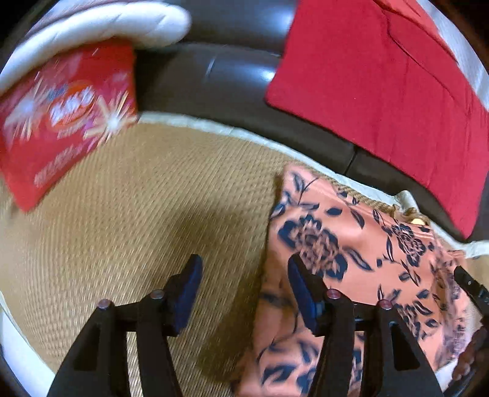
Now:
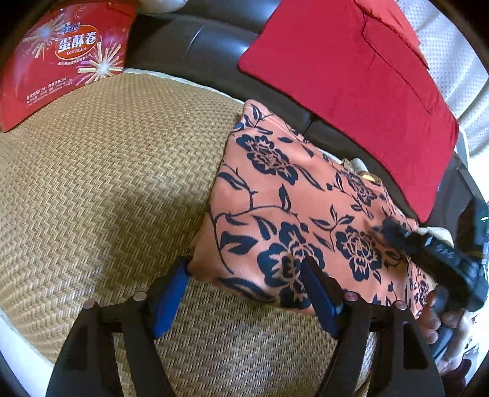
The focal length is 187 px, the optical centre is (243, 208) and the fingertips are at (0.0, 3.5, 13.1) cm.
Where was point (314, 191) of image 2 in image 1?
[363, 276]
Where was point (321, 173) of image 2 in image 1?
[371, 247]
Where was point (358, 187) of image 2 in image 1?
[408, 245]
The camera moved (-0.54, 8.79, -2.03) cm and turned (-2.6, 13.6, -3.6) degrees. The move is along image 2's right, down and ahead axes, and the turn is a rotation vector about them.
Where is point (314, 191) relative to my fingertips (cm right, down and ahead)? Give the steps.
In image 1: (363, 276)
Lens distortion: too large to triangulate
Depth by eye ~ 21.3 cm
Right of the camera ~ 8.6 cm
Down from the camera ~ -2.0 cm
Offset = (right, down, depth) - fingertips = (8.6, -2.0, 21.3) - (0.0, 3.5, 13.1) = (8.6, -5.5, 8.2) cm
Would the fingertips close on that exact spot? no
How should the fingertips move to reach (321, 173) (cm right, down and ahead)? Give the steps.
In image 1: (371, 247)
Lens distortion: too large to triangulate
Depth by eye ~ 24.1 cm
Right of the camera ~ 10.8 cm
Down from the camera ~ -4.9 cm
Offset = (right, down, depth) - fingertips = (10.8, -4.9, 24.1) - (0.0, 3.5, 13.1) = (10.8, -8.4, 11.0) cm
Would the fingertips close on that exact spot? no
